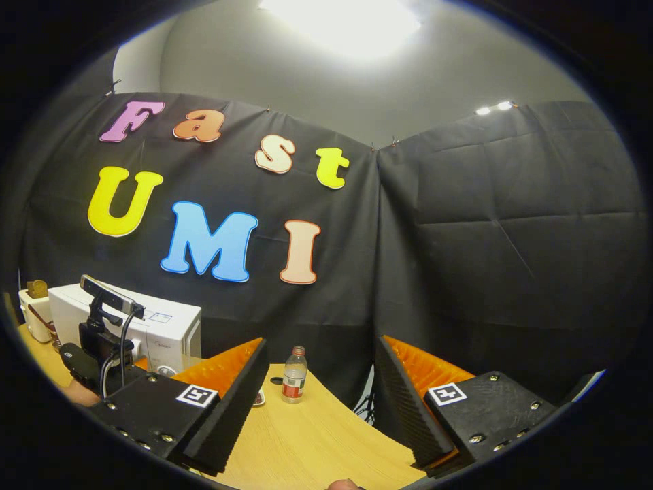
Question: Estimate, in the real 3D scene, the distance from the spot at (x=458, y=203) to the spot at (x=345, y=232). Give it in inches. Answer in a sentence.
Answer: As the crow flies, the spot at (x=458, y=203) to the spot at (x=345, y=232) is 21.1 in.

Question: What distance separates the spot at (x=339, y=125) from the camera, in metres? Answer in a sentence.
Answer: The z-distance from the camera to the spot at (x=339, y=125) is 1.359 m.

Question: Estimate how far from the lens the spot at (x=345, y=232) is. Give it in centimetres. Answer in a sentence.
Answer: In this image, the depth of the spot at (x=345, y=232) is roughly 103.0 cm.

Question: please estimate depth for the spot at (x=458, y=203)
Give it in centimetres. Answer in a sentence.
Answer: In this image, the depth of the spot at (x=458, y=203) is roughly 72.3 cm.

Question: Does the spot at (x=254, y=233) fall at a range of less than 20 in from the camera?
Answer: no

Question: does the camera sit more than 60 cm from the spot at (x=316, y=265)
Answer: yes

